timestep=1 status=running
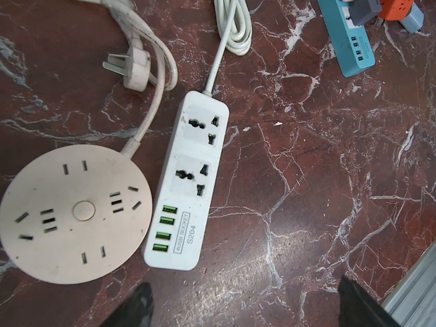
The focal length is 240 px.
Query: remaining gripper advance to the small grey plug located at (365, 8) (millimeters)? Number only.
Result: 354
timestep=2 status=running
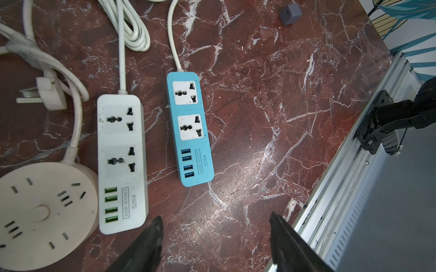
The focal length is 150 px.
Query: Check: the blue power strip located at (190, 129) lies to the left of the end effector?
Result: yep
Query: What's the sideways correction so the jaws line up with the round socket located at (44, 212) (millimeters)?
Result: left by 183
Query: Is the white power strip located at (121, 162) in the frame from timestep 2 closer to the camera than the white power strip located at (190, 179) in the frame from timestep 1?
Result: yep
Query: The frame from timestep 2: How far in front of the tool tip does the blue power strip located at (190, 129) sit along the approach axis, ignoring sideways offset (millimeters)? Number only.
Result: 143
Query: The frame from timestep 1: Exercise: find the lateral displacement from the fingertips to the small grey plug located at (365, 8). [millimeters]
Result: right by 180
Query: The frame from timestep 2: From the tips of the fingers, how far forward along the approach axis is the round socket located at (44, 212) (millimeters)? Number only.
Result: 48
